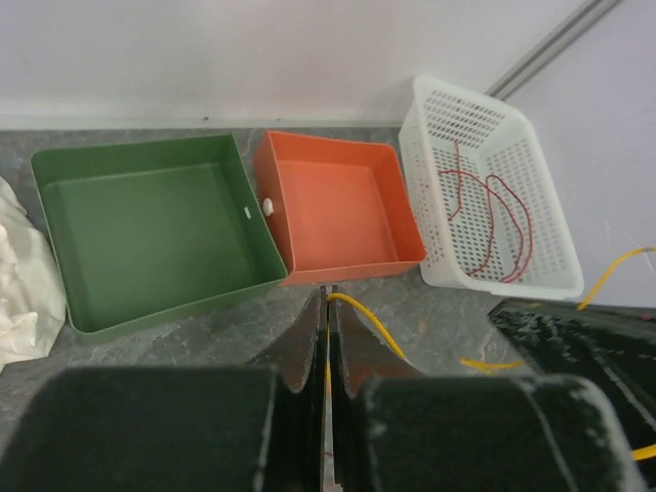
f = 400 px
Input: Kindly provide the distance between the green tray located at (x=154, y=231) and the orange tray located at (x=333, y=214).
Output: Around 9.2 in
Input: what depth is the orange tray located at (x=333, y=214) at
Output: Around 22.1 in
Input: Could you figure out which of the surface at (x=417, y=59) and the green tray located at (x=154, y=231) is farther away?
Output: The surface at (x=417, y=59)
